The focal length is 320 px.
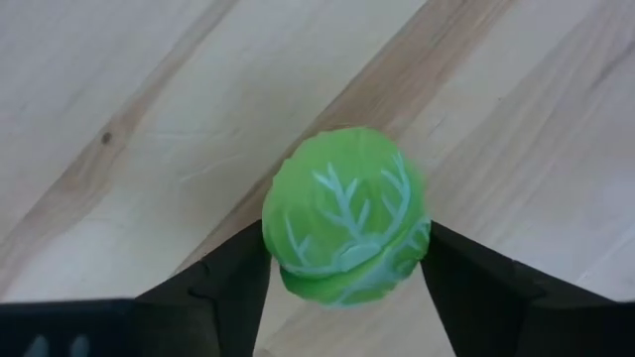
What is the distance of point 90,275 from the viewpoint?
0.11m

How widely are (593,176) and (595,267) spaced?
0.151ft

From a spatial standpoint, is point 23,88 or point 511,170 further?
point 511,170

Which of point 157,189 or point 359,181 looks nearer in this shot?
point 359,181

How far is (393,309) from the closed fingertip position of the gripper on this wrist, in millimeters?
49

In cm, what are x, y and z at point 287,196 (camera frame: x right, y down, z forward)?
(-0.8, 0.4, 8.3)

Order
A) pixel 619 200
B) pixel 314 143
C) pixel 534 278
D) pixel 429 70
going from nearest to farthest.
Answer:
1. pixel 534 278
2. pixel 314 143
3. pixel 429 70
4. pixel 619 200

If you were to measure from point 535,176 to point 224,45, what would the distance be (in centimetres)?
12.9

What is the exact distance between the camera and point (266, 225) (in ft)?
0.29

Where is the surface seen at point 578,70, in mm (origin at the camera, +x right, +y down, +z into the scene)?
(100, -43, 123)

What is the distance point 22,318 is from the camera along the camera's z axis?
0.03 m

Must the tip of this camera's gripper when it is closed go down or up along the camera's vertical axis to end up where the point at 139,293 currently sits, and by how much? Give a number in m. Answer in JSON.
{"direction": "down", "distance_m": 0.021}

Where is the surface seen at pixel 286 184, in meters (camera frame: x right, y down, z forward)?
(-0.009, 0.001, 0.085)

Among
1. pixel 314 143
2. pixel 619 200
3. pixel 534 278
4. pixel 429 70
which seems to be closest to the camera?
pixel 534 278

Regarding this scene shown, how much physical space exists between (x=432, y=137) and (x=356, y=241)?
60 millimetres

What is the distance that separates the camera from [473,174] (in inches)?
4.98

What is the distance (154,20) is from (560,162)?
15.9 cm

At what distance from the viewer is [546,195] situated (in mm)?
135

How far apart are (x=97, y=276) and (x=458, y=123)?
0.463 feet

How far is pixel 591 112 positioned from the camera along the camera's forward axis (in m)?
0.13

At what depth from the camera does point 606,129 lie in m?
0.13

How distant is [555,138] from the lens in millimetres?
129

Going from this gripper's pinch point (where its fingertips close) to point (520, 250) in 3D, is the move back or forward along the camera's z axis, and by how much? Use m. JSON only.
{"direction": "forward", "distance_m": 0.030}

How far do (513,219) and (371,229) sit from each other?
0.289ft

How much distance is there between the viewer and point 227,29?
0.326 ft

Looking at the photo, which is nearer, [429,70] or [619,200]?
[429,70]

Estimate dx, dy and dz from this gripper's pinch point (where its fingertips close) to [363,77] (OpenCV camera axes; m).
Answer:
(0.005, -0.055, 0.001)
